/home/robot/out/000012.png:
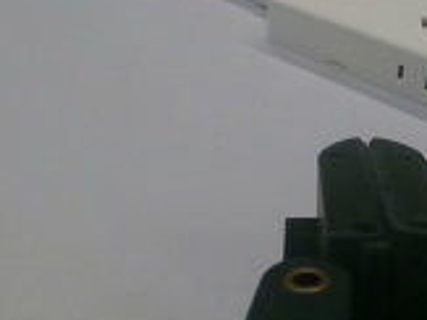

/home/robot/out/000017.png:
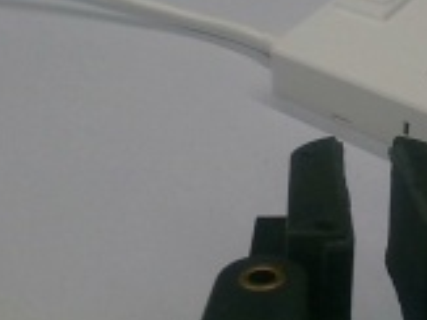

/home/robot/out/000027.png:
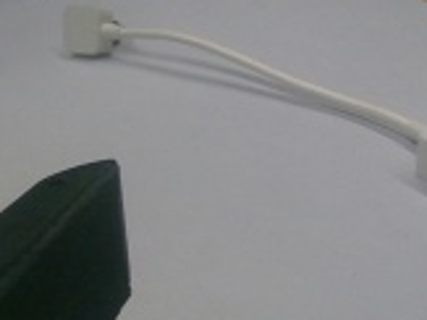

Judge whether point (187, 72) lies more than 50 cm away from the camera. no
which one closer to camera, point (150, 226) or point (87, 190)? Point (87, 190), I think.
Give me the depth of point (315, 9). Its depth is about 47.7 cm.
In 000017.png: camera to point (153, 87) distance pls I'd estimate 27.6 cm.
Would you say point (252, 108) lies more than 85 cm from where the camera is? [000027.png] no
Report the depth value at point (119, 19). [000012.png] Roughly 29.3 cm from the viewpoint.
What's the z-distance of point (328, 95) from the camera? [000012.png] The depth is 23.8 cm.
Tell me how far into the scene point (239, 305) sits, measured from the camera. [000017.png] The camera is 6.7 cm from point (239, 305).
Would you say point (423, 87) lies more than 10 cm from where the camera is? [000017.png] yes
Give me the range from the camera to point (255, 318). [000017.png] Estimated at 6.5 cm.
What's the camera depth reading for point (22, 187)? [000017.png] The camera is 24.0 cm from point (22, 187).
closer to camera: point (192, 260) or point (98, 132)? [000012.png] Point (192, 260), by the look of it.
